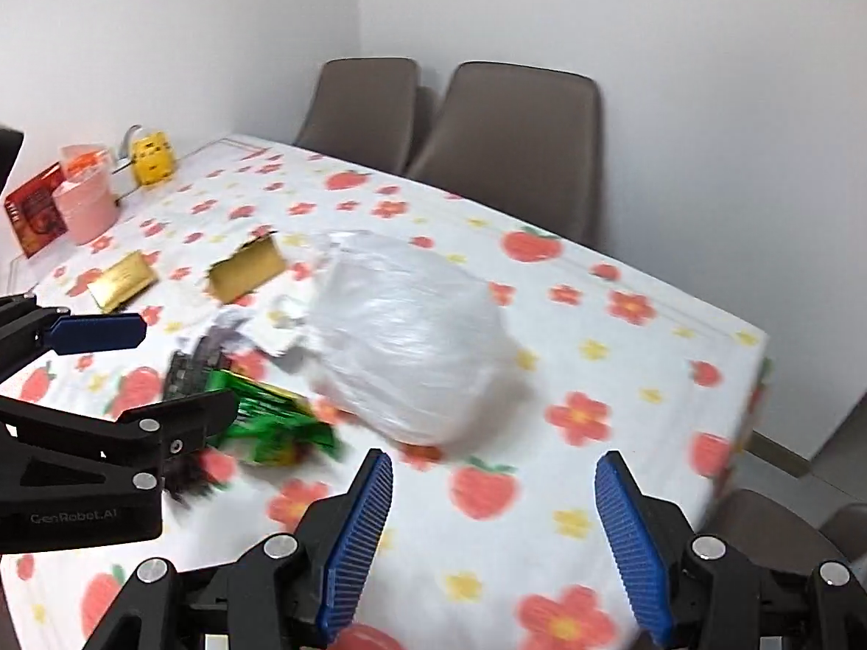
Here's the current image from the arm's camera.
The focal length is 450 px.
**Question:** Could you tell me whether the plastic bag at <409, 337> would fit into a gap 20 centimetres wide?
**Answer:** Yep.

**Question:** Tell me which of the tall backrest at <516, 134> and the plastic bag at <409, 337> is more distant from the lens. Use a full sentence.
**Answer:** Of the tall backrest at <516, 134> and the plastic bag at <409, 337>, the more distant from the viewpoint is the tall backrest.

